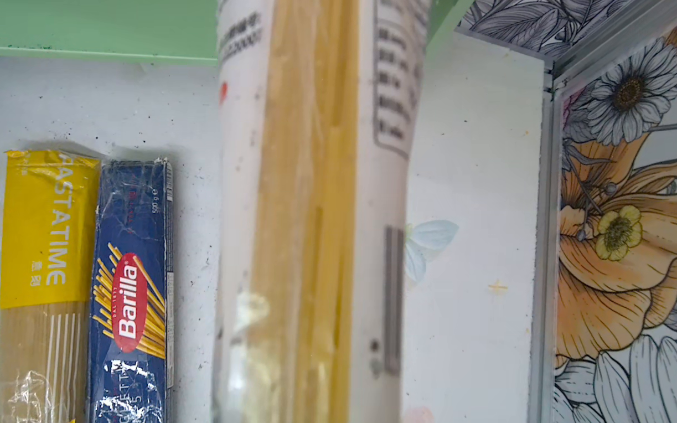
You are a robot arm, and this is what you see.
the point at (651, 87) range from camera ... 47.3 centimetres
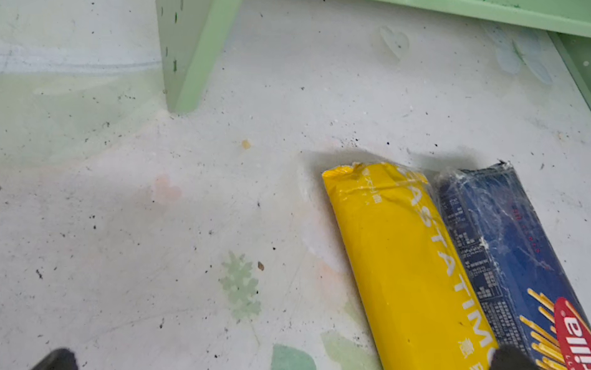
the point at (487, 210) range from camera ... 29.7 centimetres
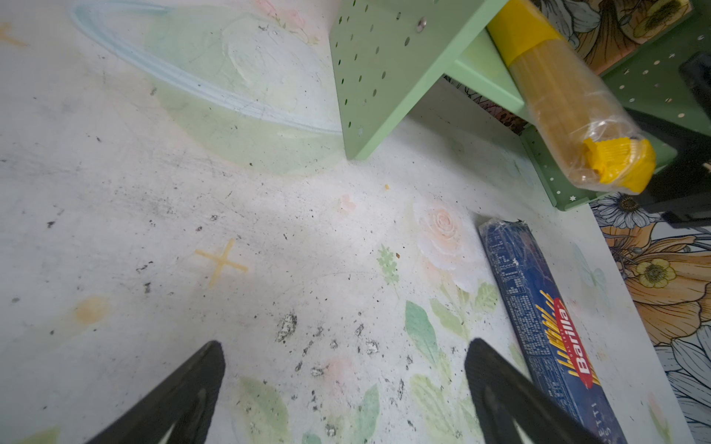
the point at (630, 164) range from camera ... 17.2 centimetres
